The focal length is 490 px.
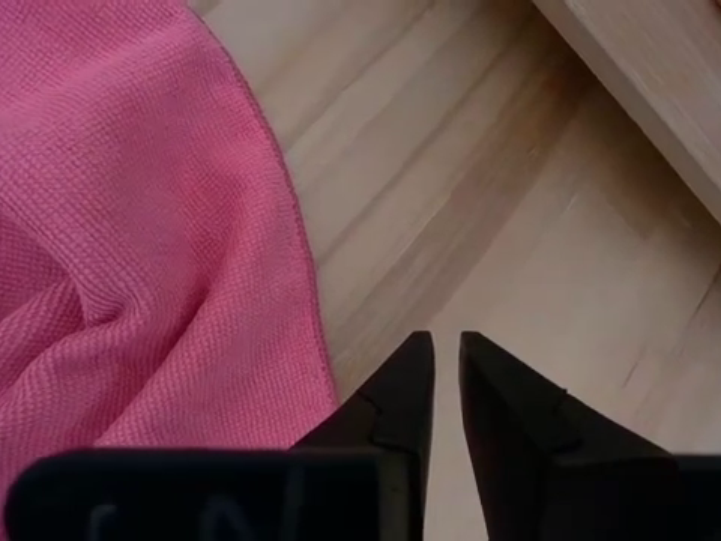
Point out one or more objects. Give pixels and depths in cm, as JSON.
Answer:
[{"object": "pink cloth", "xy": [89, 256], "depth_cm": 14.2}]

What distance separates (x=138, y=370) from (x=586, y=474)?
0.147 m

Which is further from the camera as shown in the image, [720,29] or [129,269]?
[720,29]

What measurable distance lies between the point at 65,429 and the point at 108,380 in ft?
0.057

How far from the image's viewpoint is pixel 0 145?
0.141m

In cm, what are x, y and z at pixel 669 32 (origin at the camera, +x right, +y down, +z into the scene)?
(12.9, -10.0, 19.1)

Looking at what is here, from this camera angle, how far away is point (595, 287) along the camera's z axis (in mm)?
223

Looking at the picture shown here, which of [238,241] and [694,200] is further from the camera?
[694,200]

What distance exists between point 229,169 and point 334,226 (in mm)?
44

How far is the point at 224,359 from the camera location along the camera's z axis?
0.167 meters

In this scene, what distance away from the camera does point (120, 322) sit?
5.98 inches

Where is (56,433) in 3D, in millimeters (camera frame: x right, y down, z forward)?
(-89, 48, 151)

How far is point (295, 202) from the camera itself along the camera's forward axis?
18.6cm

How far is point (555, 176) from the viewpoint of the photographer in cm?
22.3

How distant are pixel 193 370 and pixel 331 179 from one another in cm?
8.8

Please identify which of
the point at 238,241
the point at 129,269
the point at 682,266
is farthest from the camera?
the point at 682,266

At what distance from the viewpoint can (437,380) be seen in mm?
201

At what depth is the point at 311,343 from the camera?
185 mm
